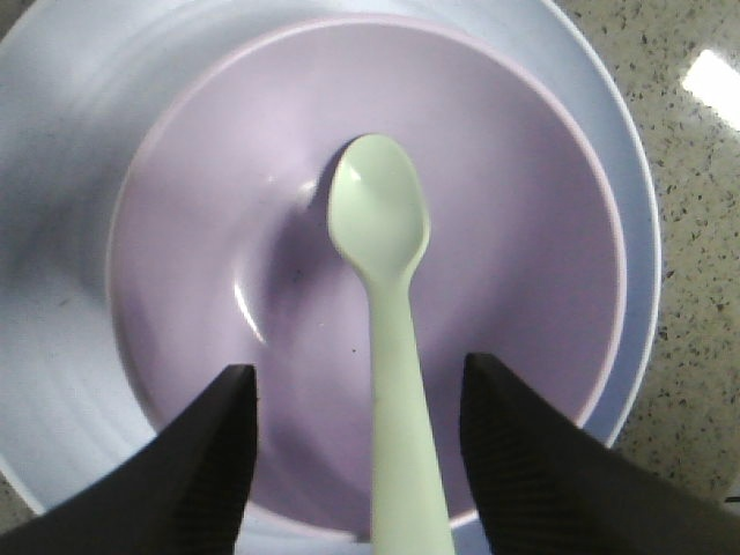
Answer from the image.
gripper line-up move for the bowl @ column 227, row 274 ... 0.039 meters to the left, 0.002 meters up.
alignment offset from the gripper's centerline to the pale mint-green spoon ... 0.008 meters to the right, 0.015 meters up.
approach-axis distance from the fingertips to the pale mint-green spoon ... 0.076 meters.
